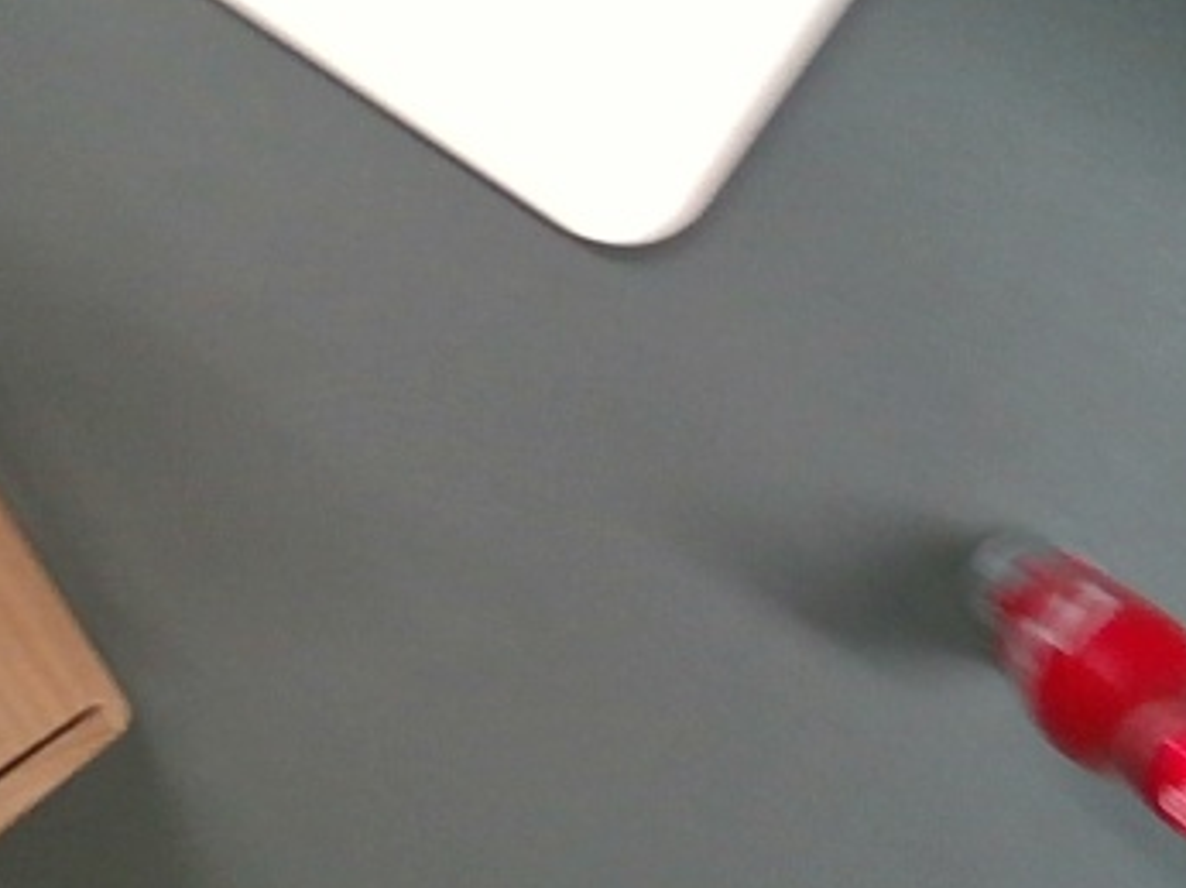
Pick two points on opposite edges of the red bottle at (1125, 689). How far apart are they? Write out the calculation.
Real size ≈ 5.2 cm
Edges: (1077, 758), (1174, 621)
Size in pixels = √((1174 − 1077)² + (758 − 621)²) = 168 px
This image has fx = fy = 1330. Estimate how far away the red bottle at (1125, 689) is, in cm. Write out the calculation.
Distance = focal length × real size / size in pixels = 1330 × 5.2 / 168 = 41.2 cm
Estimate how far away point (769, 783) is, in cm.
53.0
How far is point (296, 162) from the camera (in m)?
0.52
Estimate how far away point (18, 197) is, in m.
0.55
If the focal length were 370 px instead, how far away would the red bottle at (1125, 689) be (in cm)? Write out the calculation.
Distance = focal length × real size / size in pixels = 370 × 5.2 / 168 = 11.5 cm
